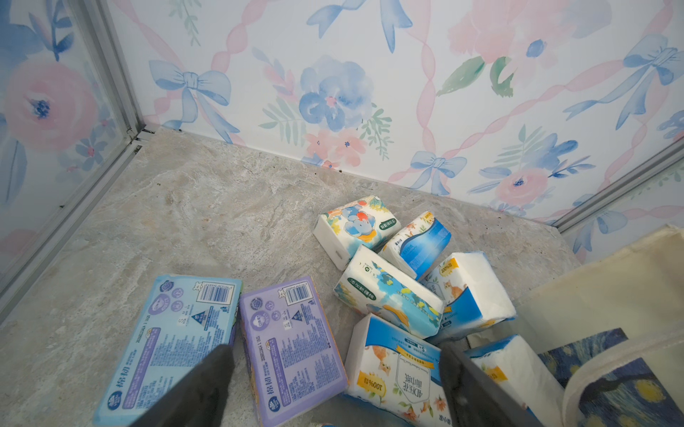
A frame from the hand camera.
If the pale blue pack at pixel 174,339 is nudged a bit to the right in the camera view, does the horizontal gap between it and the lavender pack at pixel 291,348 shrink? yes
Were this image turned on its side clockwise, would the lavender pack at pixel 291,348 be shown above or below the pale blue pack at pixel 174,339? below
